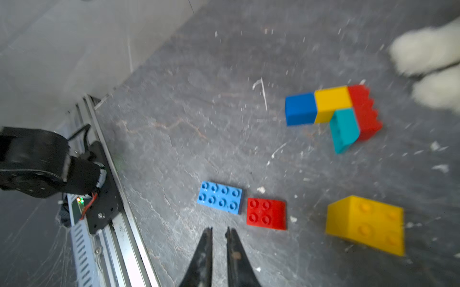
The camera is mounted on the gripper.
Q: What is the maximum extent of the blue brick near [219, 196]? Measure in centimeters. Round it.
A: About 6cm
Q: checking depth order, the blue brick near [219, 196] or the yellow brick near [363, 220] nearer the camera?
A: The yellow brick
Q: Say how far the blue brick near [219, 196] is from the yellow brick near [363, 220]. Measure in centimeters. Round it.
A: About 16cm
